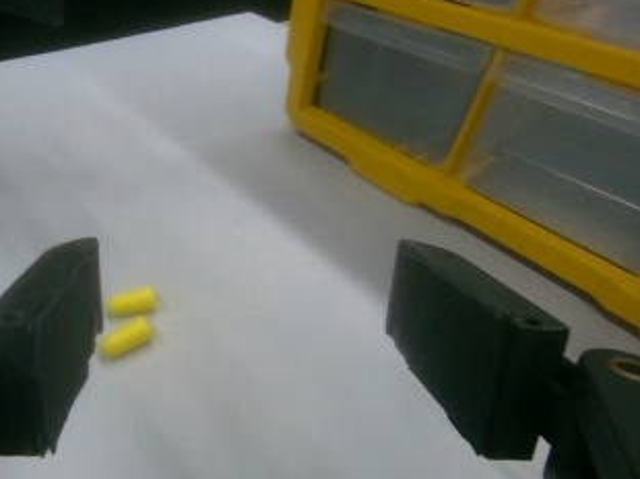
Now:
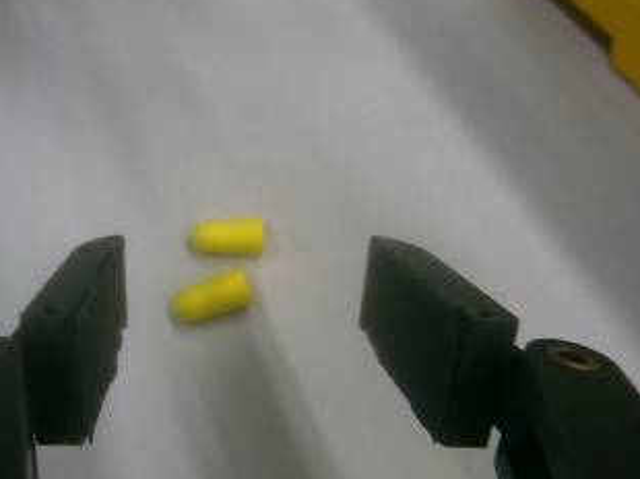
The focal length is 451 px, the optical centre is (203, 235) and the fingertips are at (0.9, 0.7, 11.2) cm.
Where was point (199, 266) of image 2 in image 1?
[114, 326]
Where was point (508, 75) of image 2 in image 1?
[296, 186]
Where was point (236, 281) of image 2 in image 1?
[141, 325]
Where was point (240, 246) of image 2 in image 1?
[139, 305]
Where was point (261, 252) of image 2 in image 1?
[155, 308]
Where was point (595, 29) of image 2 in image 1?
[335, 153]
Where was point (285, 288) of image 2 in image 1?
[178, 329]
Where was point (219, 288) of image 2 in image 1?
[130, 330]
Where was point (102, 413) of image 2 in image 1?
[66, 424]
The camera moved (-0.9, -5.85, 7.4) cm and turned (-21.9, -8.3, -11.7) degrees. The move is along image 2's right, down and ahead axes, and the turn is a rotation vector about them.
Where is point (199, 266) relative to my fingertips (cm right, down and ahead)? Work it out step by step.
In image 1: (114, 326)
Lens distortion: small
Without the rotation = (114, 326) rotated by (21.9, 8.3, 11.7) degrees = (182, 139)
Disparity in y = 139 - 266 = -127 px
Pixels from centre = 139 - 235 = -96 px
Depth = (focal length * move down - pixels from centre * move ahead) / disparity = (451 * (-5.85) - (-96) * 7.4) / (-127) = (-2638.35 - (-710.4)) / (-127) = -1927.95 / (-127) = 15.2 cm
Right of the camera = (x - centre x) * depth / focal length = (199 - 203) * 15.2 / 451 = -0.1 cm
Down from the camera = (y - centre y) * depth / focal length = (266 - 235) * 15.2 / 451 = 1.0 cm
From the fingertips = (right, down, depth) - fingertips = (-0.1, 1.0, 15.2) - (0.9, 0.7, 11.2) = (-1.0, 0.3, 4.0) cm
Is that point where the fingertips would close? no
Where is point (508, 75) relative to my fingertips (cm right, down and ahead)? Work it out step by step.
In image 1: (296, 186)
Lens distortion: small
Without the rotation = (296, 186) rotated by (21.9, 8.3, 11.7) degrees = (412, 20)
Disparity in x = 412 - 508 = -96 px
Pixels from centre = 412 - 203 = 209 px
Depth = (focal length * move right - pixels from centre * move ahead) / disparity = (451 * (-0.9) - 209 * 7.4) / (-96) = (-405.9 - 1546.6) / (-96) = -1952.5 / (-96) = 20.3 cm
Right of the camera: about 13.9 cm
Down from the camera: about -7.3 cm
From the fingertips = (right, down, depth) - fingertips = (13.9, -7.3, 20.3) - (0.9, 0.7, 11.2) = (13.0, -8.0, 9.1) cm
Is that point where the fingertips would close? no
